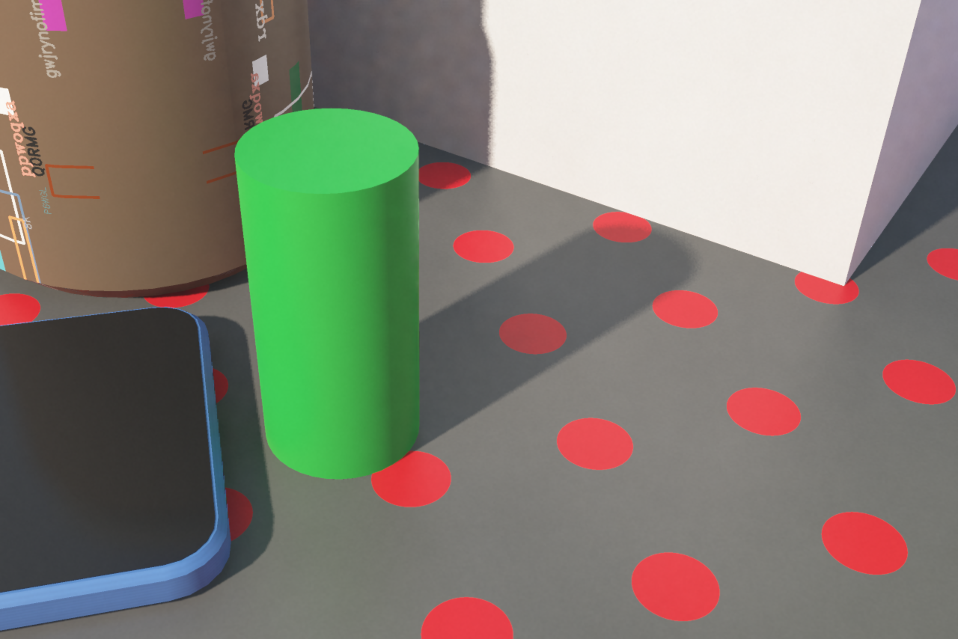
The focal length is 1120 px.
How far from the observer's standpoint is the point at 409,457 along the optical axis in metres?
0.217

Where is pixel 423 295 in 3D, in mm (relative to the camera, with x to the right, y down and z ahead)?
(-13, -5, 261)

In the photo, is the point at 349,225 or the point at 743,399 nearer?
the point at 349,225

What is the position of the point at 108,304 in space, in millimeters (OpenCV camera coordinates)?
(-84, -3, 254)

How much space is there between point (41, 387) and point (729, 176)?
0.163 metres

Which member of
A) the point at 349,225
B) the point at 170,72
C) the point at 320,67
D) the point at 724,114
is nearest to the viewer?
the point at 349,225

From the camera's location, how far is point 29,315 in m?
0.250

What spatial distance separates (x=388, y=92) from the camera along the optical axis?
0.321 metres

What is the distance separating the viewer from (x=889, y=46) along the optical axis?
23.6cm

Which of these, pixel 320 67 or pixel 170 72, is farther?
pixel 320 67

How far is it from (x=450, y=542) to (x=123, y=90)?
0.110 metres

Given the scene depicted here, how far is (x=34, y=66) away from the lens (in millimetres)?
217

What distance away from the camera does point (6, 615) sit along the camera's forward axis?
17.8cm

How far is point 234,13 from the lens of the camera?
227 millimetres

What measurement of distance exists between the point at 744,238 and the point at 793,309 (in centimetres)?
2.6

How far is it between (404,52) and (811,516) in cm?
17.2

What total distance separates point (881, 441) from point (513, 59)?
134 millimetres

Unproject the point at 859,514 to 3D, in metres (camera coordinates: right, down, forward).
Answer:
(0.071, 0.036, 0.208)

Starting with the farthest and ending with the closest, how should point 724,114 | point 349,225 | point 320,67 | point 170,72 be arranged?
point 320,67 > point 724,114 > point 170,72 > point 349,225

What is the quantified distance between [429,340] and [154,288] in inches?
2.47

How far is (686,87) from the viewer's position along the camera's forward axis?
26.7 centimetres

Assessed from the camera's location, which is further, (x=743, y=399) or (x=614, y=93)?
(x=614, y=93)

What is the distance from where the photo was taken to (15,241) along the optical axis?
0.804ft
